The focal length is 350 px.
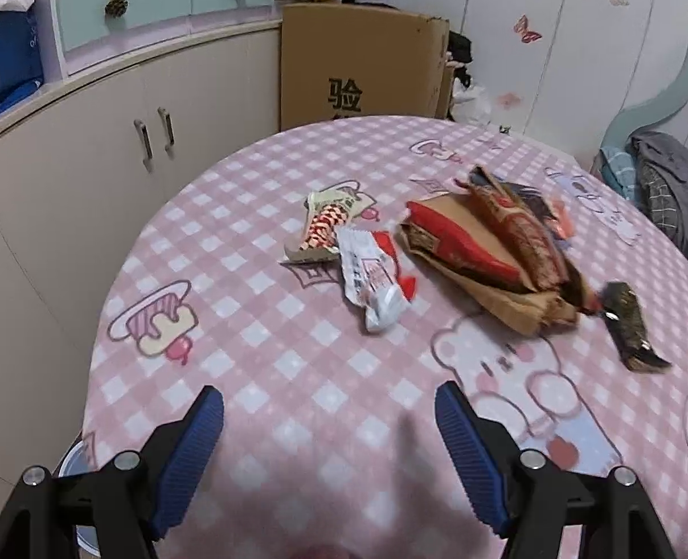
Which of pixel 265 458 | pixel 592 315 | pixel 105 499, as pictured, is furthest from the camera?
pixel 592 315

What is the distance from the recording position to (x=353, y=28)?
78.1 centimetres

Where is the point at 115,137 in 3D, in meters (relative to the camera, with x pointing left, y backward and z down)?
(0.443, -0.542, -0.288)

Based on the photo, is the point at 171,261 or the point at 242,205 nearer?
the point at 171,261

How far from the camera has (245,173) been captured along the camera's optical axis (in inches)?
10.80

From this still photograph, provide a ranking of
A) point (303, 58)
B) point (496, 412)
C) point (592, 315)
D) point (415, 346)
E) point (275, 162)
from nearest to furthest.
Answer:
1. point (496, 412)
2. point (415, 346)
3. point (592, 315)
4. point (275, 162)
5. point (303, 58)

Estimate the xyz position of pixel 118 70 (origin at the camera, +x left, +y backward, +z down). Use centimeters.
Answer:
(41.9, -47.4, -40.6)

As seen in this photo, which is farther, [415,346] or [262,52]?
[262,52]

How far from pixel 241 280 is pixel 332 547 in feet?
0.47

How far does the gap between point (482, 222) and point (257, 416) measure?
0.16m

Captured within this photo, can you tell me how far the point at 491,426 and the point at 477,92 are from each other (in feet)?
4.87

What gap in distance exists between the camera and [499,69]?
1.25m

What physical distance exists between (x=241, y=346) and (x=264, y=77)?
1.01 metres

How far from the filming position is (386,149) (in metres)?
0.33

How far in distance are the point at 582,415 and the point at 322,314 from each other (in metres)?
0.15

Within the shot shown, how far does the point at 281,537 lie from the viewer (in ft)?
0.34

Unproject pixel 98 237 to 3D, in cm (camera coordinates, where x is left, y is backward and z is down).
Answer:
(50.3, -59.2, -9.4)

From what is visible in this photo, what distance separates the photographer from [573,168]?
0.38 metres

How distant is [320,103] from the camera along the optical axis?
0.98 m

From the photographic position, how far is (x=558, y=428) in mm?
141

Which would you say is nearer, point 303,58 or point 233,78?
point 233,78

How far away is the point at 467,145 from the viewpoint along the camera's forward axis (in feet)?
1.18

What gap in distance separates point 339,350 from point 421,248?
8.4cm
